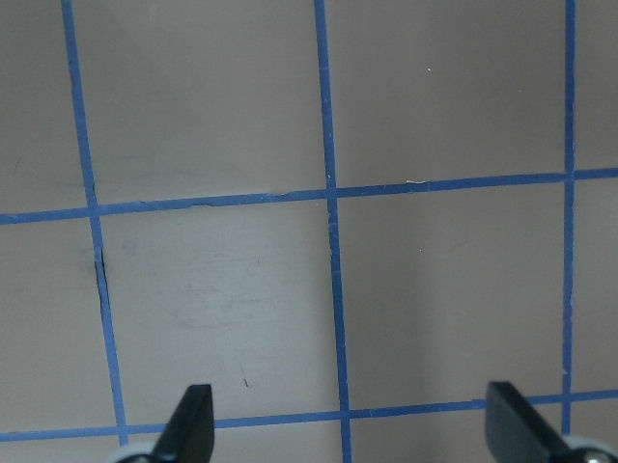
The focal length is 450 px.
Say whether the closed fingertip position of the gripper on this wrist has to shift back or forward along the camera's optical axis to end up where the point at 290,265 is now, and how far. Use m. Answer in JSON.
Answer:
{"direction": "forward", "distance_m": 0.300}

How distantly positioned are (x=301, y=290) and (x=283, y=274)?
0.026 m

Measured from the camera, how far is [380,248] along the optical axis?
0.459m

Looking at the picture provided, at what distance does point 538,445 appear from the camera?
0.111 meters

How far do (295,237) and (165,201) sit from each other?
0.136 metres

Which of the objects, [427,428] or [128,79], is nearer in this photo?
[128,79]

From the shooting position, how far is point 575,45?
435 millimetres

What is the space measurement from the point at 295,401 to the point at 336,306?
0.374 feet

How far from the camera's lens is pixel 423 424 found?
48.4 cm

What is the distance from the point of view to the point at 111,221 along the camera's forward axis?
1.483 feet

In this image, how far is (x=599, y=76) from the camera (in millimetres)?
439

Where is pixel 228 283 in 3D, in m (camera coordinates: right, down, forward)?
(-0.088, 0.054, 0.462)

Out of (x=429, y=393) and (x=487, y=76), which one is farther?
(x=429, y=393)

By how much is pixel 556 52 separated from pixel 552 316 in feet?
0.881

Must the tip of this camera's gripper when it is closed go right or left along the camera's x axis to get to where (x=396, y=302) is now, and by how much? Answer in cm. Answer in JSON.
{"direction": "right", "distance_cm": 7.5}

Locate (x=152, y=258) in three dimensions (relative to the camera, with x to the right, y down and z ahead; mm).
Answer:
(-165, 28, 457)

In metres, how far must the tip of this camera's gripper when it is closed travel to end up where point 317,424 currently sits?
0.357

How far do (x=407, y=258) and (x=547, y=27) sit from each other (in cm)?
26.3

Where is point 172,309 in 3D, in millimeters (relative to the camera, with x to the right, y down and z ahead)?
(-147, 82, 465)

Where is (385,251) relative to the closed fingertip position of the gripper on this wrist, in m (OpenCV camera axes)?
(0.063, -0.037, 0.299)

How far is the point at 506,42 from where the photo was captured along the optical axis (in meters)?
0.434

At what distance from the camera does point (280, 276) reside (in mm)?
461

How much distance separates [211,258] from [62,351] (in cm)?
18.9

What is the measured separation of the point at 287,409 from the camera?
0.480m

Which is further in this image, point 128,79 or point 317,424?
point 317,424
